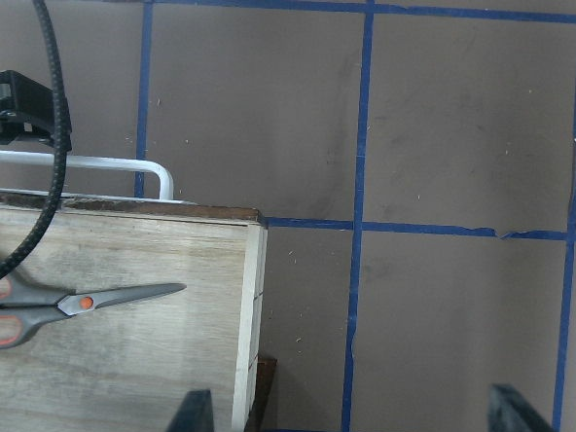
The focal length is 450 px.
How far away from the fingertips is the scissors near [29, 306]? roughly 0.33 metres
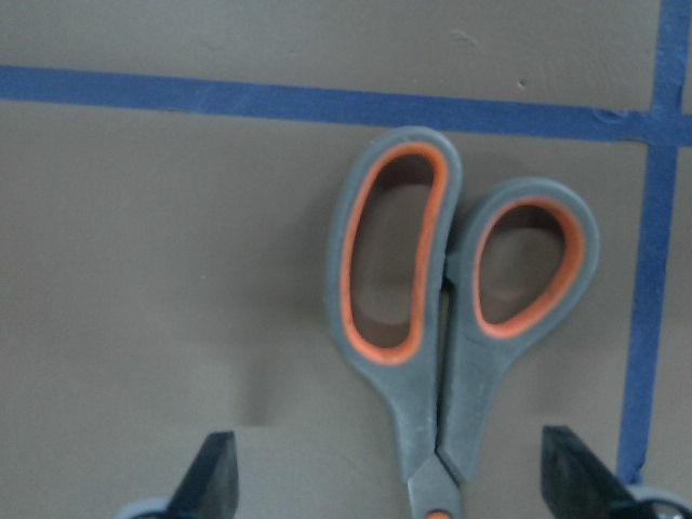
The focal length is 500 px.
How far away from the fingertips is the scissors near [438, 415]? roughly 0.02 metres
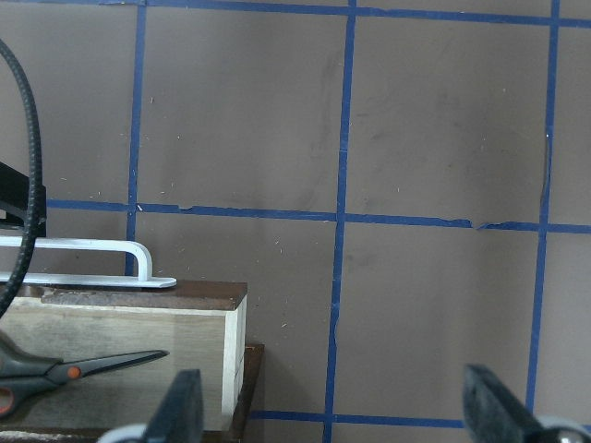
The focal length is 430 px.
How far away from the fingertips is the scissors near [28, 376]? roughly 0.29 metres
